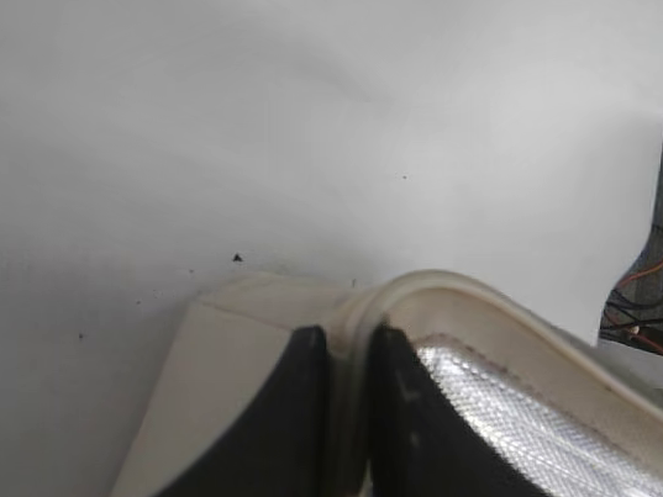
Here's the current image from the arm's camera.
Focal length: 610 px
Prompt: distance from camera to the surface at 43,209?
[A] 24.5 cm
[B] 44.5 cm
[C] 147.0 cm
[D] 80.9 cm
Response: [A]

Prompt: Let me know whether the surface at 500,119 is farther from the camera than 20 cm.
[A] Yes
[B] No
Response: [A]

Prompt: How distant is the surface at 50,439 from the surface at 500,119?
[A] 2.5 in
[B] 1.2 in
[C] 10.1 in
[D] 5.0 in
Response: [C]

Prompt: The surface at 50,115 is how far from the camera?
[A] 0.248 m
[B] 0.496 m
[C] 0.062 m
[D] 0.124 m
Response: [A]

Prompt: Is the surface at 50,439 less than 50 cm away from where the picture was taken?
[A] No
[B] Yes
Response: [B]

